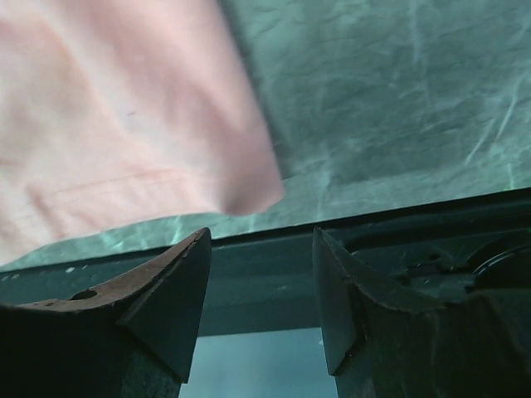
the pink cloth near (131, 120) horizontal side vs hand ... left
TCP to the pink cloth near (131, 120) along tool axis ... 3.8 cm
